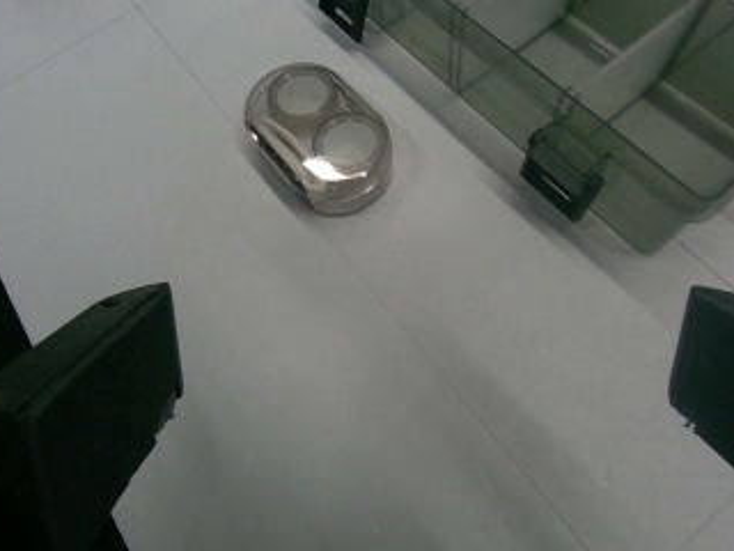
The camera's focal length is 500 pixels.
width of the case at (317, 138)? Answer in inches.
1.7 inches
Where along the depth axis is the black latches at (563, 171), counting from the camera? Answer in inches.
6.2 inches
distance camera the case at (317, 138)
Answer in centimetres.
17.9 centimetres
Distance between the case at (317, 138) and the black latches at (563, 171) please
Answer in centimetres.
8.4 centimetres
